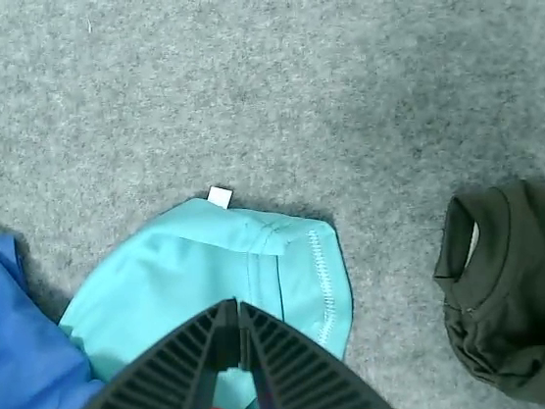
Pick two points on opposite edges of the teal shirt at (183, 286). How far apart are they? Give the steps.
Real span ≈ 15.4 cm
Edges: (74, 297), (345, 271)
Span in pixels = √((345 - 74)² + (297 - 271)²) = 272 px
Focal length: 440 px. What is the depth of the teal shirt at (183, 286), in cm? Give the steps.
Depth = focal length · real span / span in pixels = 440 · 15.4 / 272 = 24.9 cm
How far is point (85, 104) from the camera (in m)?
0.263
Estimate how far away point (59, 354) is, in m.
0.242
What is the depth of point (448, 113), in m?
0.226
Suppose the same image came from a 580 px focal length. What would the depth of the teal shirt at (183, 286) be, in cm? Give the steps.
Depth = focal length · real span / span in pixels = 580 · 15.4 / 272 = 32.8 cm
